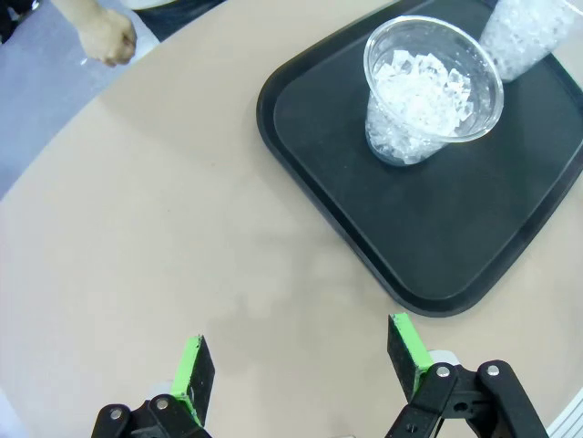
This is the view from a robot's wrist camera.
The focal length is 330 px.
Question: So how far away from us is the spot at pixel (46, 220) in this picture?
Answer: Roughly 29.4 cm from the viewpoint.

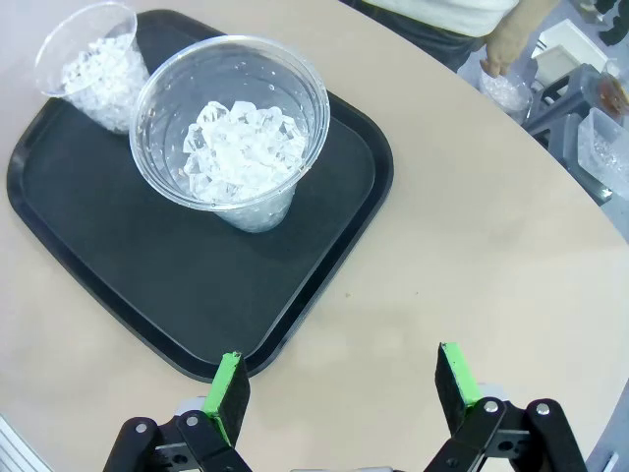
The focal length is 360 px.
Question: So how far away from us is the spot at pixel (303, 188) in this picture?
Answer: Roughly 29.5 cm from the viewpoint.

